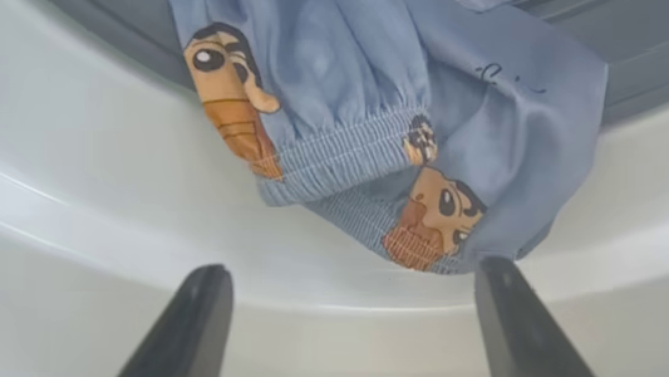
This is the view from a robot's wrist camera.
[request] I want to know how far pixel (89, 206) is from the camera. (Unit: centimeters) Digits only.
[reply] 22.7
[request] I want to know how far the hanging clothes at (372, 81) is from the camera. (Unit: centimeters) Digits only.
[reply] 16.4
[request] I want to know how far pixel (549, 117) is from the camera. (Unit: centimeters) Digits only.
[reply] 17.2
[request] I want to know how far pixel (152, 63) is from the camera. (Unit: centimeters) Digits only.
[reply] 19.2
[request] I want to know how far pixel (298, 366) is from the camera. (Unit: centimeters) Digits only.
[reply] 28.9
